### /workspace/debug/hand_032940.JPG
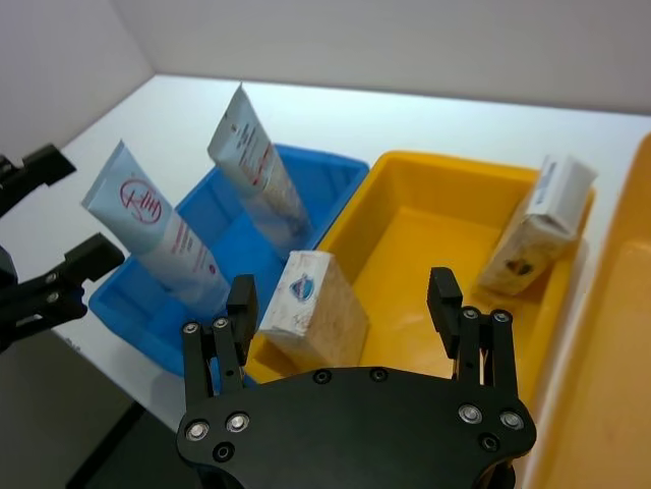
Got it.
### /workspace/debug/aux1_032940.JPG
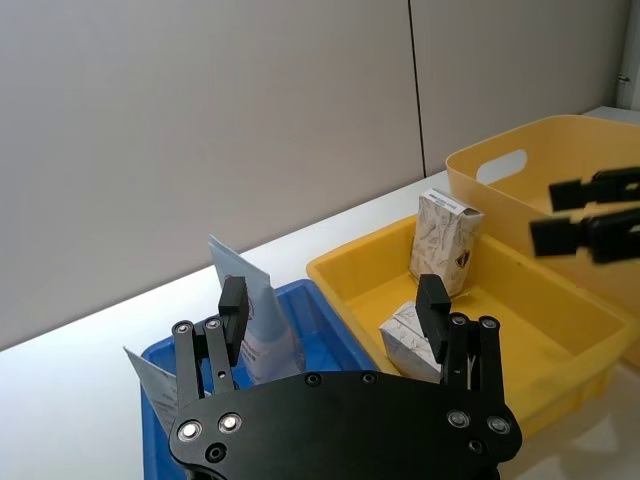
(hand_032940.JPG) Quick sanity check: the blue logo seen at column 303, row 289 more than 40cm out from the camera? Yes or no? no
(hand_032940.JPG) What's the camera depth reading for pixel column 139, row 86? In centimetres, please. about 84cm
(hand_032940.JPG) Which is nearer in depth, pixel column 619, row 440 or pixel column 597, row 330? pixel column 619, row 440
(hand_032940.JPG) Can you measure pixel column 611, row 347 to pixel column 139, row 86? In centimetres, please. about 91cm
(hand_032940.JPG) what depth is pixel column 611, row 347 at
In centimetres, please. about 29cm
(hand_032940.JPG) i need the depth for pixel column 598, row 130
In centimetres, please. about 42cm
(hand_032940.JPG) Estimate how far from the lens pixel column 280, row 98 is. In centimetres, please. about 65cm
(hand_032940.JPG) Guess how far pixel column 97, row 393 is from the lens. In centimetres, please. about 103cm
